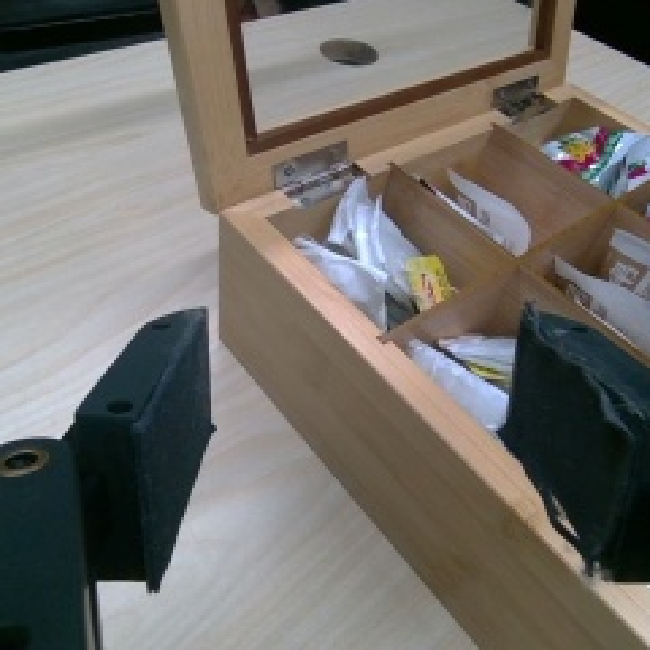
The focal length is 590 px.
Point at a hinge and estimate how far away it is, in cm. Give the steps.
Pixel: (315, 174)
Edges: (307, 156), (327, 197)
Apparent span = √((327 − 307)² + (197 − 156)²) = 46 px
Physical span ≈ 1.9 cm
Distance = focal length × physical span / apparent span = 590 × 1.9 / 46 = 24.4 cm
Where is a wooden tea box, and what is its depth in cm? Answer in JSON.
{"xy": [299, 120], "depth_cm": 23.3}
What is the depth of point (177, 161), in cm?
35.9
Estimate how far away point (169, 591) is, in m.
0.199
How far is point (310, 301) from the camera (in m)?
0.193
